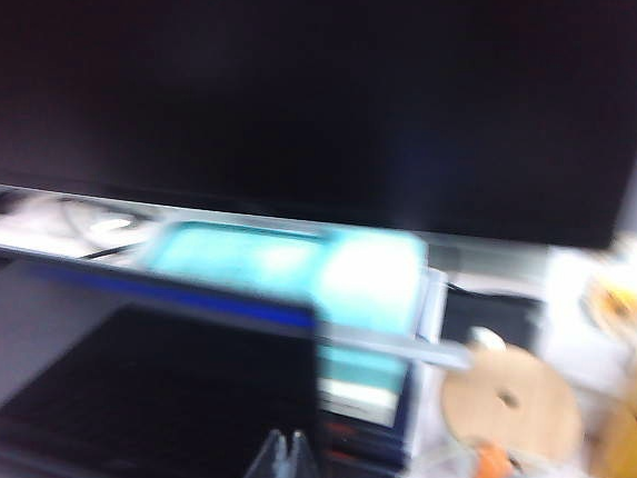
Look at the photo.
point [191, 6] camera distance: 31 cm.
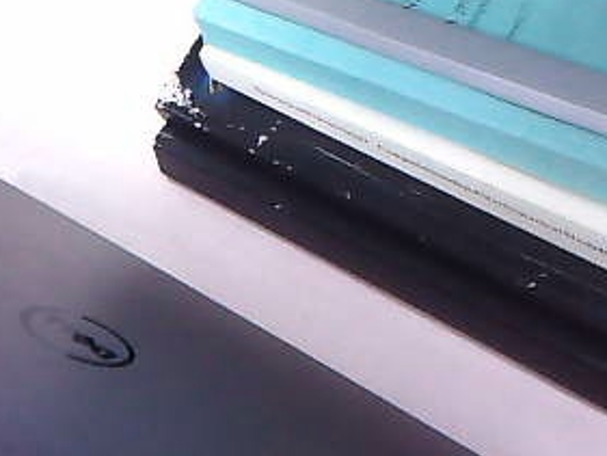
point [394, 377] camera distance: 42 cm.
